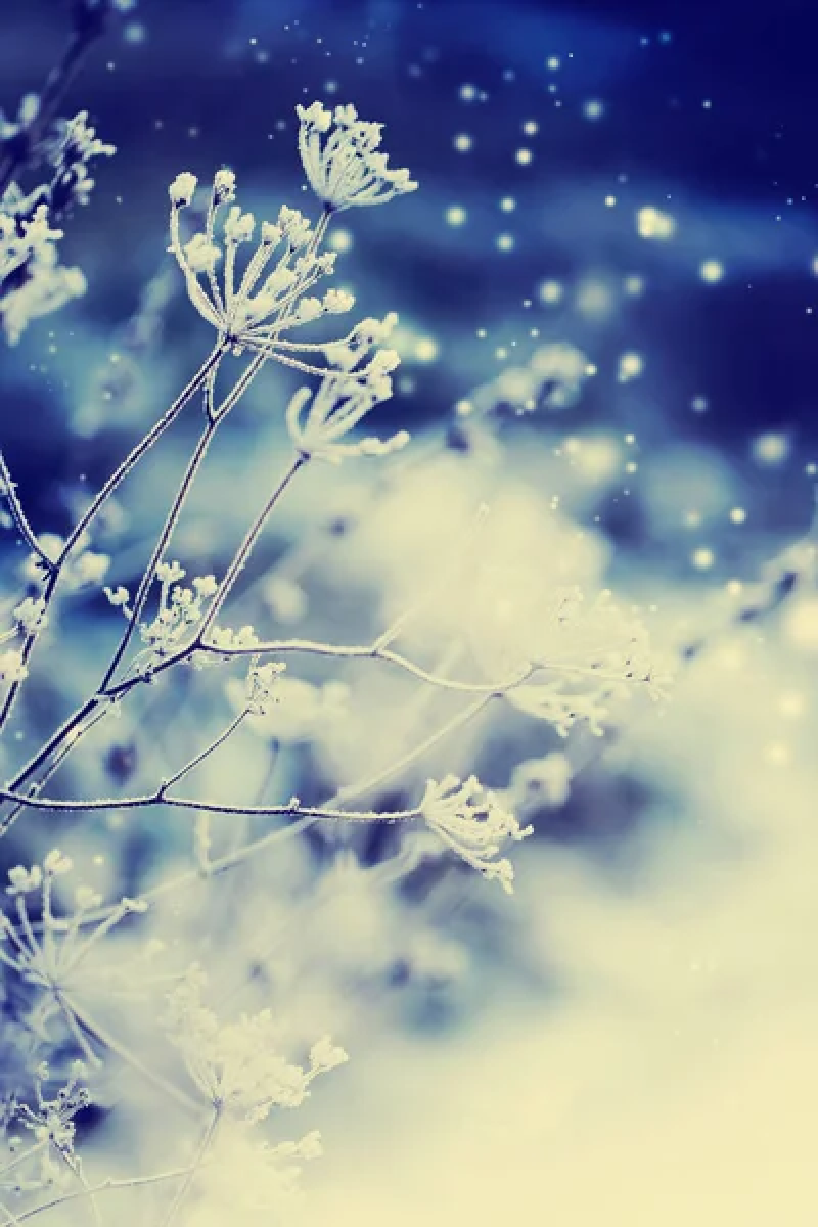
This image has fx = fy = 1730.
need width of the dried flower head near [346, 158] 2.3 cm.
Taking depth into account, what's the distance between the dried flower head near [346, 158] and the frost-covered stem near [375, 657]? 9.6 cm.
